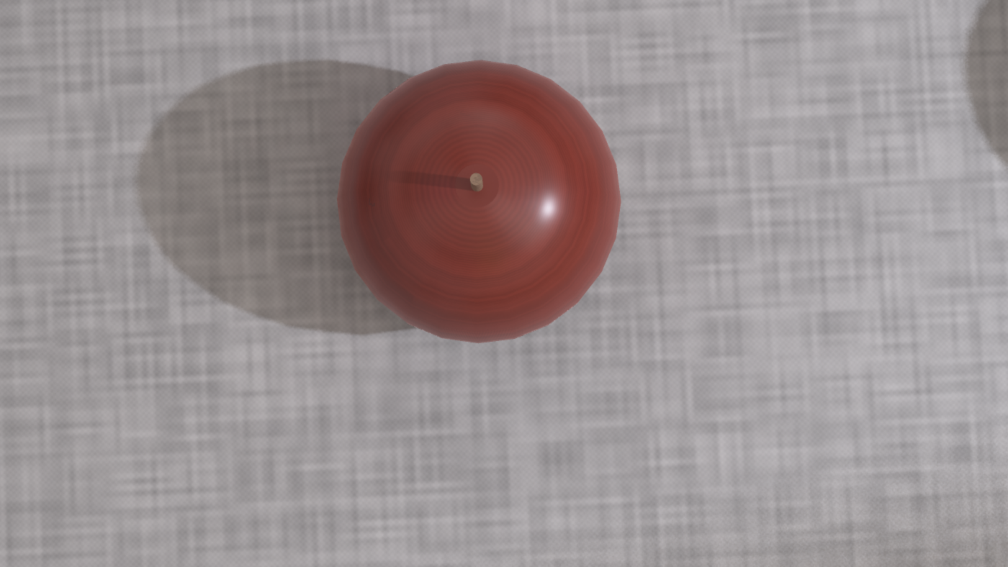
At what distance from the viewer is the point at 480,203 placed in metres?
0.351

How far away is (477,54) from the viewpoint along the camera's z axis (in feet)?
1.357

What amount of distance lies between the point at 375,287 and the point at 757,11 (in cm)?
12.2

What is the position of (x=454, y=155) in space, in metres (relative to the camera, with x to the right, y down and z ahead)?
(-0.010, -0.027, 0.353)

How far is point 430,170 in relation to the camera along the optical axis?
35.3 cm

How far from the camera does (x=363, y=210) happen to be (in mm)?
361

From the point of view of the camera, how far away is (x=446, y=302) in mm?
360

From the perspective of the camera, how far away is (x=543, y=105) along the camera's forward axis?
362mm

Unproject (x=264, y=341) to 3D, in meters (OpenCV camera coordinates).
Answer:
(-0.058, 0.014, 0.409)

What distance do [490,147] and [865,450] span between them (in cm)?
12.6

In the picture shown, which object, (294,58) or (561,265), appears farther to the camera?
(294,58)

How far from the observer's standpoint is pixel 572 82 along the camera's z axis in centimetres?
41.3

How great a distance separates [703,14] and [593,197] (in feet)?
0.254

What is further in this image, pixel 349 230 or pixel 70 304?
pixel 70 304

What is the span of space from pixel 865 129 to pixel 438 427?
0.420ft

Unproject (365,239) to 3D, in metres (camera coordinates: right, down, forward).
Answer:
(-0.030, -0.010, 0.363)

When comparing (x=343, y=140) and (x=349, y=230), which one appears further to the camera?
(x=343, y=140)

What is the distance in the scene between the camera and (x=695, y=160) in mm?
412

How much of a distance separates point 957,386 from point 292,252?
0.165 meters

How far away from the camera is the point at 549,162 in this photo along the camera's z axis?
0.355 meters

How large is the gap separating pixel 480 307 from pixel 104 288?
10.5 centimetres
